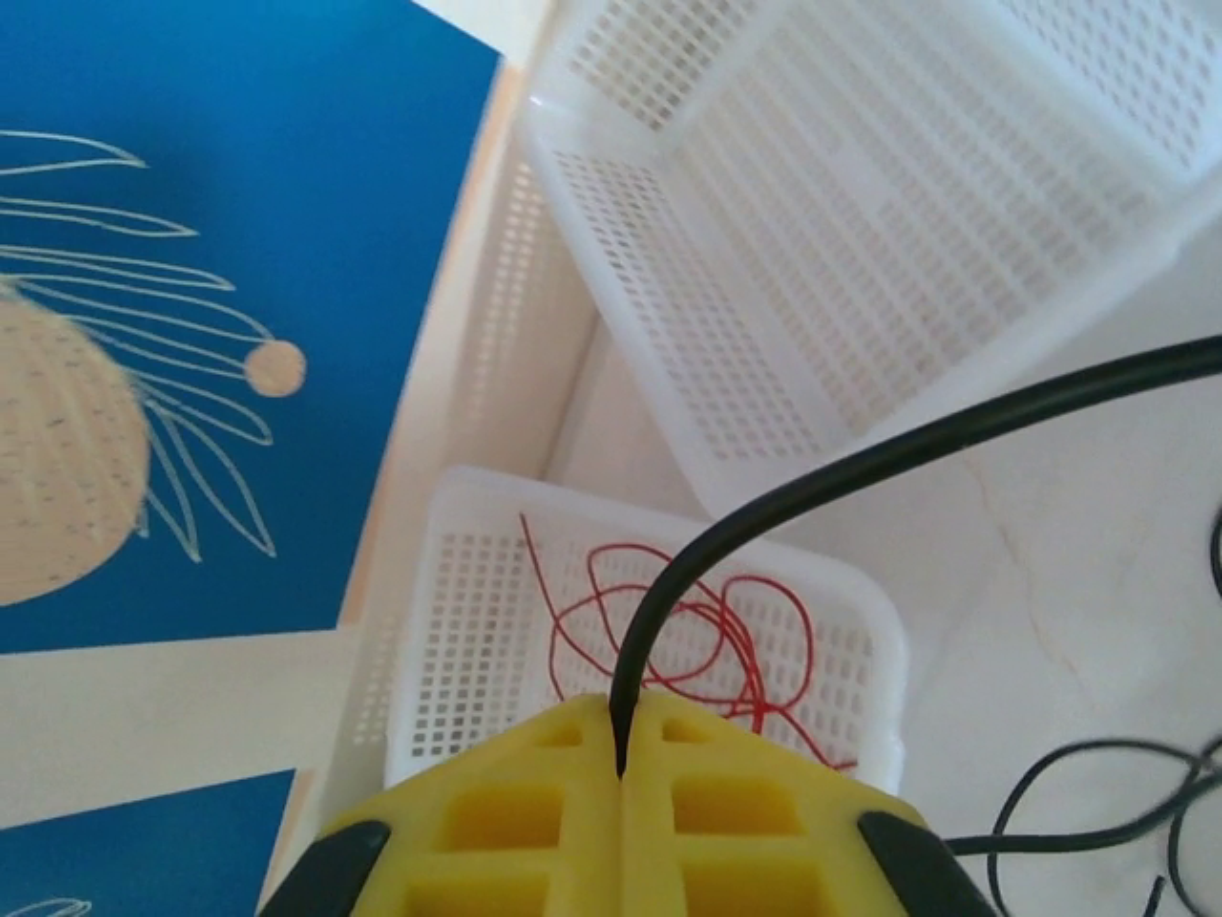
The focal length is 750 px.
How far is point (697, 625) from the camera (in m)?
0.473
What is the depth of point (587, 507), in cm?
41.5
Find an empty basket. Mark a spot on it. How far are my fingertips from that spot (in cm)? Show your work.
Where the fingertips would meet: pixel (624, 737), depth ≈ 9.4 cm
Empty basket: pixel (764, 384), depth ≈ 42.7 cm
Ahead = object depth − fingertip depth = 42.7 − 9.4 = 33.3 cm
Right of the fingertips ≈ 8.5 cm
Down from the fingertips ≈ -7.6 cm
Straight-line distance = √(ahead² + right² + down²) = √(33.3² + 8.5² + (-7.6)²) = 35.2 cm
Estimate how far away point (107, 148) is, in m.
0.361
